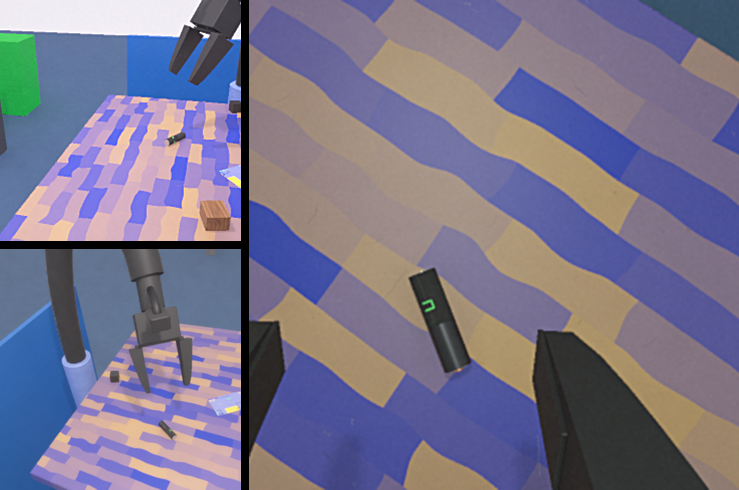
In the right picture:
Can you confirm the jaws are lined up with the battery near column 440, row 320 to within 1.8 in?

No

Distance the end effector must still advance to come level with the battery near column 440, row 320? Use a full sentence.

The along-axis distance from the fingertips to the battery near column 440, row 320 works out to 102 mm.

